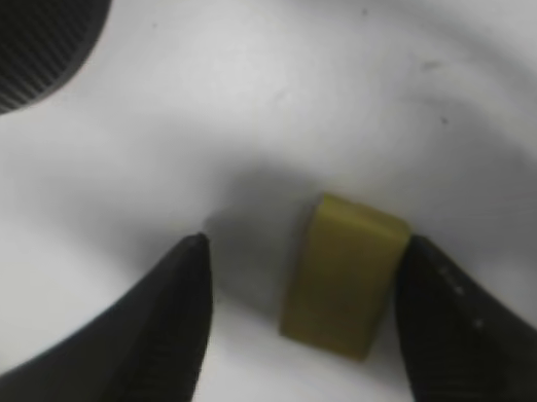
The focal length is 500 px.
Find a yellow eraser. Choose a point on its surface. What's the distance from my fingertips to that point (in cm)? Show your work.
Where the fingertips would meet: at (303, 285), depth ≈ 12.0 cm
Yellow eraser: at (343, 284), depth ≈ 11.8 cm
Ahead = object depth - fingertip depth = 11.8 - 12.0 = -0.2 cm
Right of the fingertips ≈ 0.9 cm
Down from the fingertips ≈ -0.1 cm
Total distance = √(ahead² + right² + down²) = √((-0.2)² + 0.9² + (-0.1)²) = 0.9 cm
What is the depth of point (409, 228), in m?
0.122
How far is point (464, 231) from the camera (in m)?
0.124
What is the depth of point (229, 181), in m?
0.128
